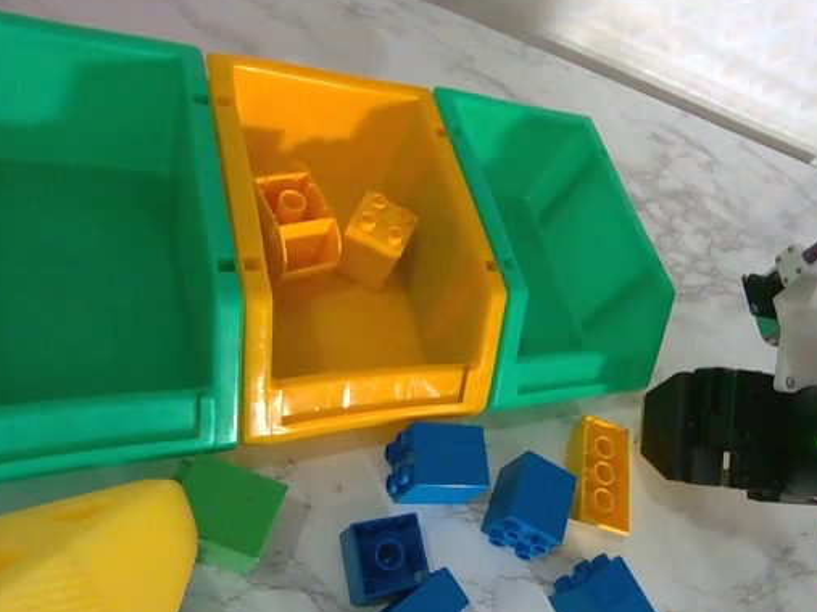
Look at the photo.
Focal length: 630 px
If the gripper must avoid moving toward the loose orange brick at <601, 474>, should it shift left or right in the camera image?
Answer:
left
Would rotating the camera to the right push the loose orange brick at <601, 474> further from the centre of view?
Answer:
no
